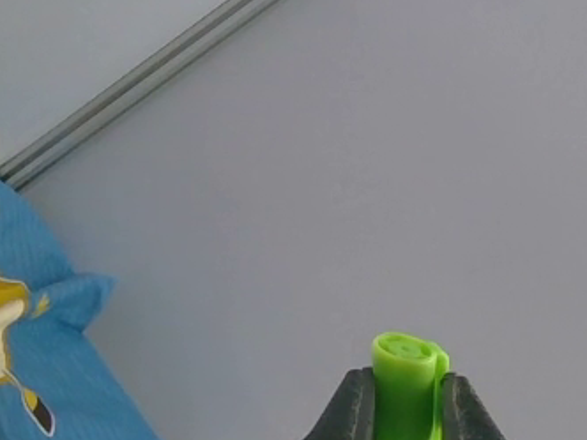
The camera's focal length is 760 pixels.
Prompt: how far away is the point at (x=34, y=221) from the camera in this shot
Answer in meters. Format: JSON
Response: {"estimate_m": 0.965}

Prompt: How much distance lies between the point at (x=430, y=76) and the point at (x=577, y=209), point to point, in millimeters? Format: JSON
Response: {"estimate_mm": 231}

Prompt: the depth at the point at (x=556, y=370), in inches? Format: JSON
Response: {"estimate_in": 31.3}

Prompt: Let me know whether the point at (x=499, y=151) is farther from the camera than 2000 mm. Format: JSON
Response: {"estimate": false}

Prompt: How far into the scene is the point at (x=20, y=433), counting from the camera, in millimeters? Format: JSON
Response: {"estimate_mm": 711}

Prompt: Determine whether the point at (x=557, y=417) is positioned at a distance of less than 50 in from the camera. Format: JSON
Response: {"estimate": true}

